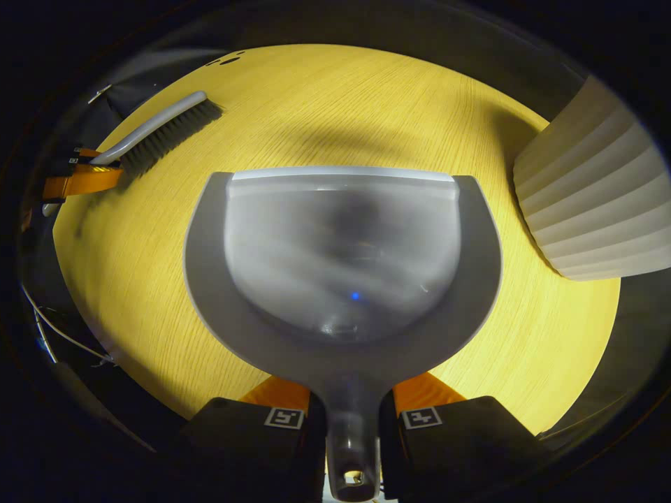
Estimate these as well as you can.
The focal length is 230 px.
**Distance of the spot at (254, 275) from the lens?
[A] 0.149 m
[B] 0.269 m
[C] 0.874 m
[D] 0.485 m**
[A] 0.149 m

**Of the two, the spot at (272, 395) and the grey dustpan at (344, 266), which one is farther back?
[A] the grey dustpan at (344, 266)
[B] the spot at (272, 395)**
[A] the grey dustpan at (344, 266)

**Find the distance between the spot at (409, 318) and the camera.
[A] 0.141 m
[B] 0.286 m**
[A] 0.141 m

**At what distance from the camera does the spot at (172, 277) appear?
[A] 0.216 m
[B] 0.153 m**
[B] 0.153 m

